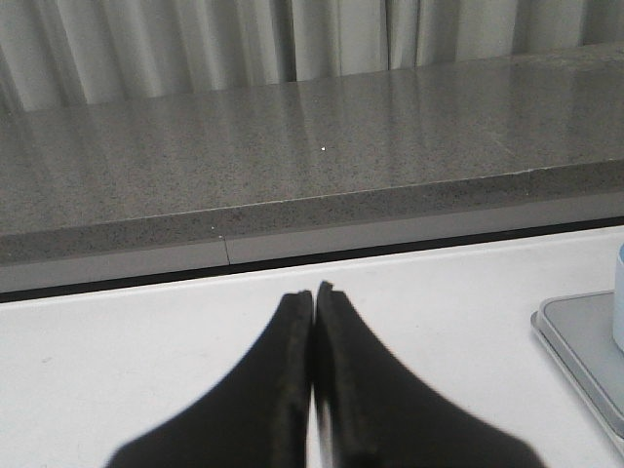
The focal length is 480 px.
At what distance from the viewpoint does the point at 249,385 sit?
0.08 meters

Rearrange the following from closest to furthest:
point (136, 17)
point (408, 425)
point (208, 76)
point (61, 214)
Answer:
1. point (408, 425)
2. point (61, 214)
3. point (136, 17)
4. point (208, 76)

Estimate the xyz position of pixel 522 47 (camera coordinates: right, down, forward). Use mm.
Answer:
(502, -396, 1156)

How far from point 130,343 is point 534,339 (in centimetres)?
41.0

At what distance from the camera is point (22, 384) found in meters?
0.47

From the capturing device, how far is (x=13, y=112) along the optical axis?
112.5 centimetres

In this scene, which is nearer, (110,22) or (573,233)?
(573,233)

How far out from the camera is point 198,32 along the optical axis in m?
1.07

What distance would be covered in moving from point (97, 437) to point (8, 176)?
492 millimetres

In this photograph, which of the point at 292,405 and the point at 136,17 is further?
the point at 136,17

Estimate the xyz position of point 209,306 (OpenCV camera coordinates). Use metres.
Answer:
(-0.120, 0.109, 0.554)

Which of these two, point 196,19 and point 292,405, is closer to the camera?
point 292,405

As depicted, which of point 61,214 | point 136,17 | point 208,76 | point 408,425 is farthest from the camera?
point 208,76

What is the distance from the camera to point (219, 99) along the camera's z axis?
1044mm

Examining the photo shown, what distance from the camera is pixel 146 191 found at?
24.76 inches

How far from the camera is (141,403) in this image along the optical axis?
1.445 ft

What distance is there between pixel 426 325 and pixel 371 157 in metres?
0.25

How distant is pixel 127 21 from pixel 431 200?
815 millimetres

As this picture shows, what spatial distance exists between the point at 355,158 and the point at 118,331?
14.33 inches

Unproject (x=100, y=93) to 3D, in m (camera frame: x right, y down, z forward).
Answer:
(-0.485, -0.273, 1.102)

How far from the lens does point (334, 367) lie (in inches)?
3.40

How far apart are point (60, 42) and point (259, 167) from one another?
68.7 centimetres

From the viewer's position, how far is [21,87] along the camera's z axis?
42.23 inches
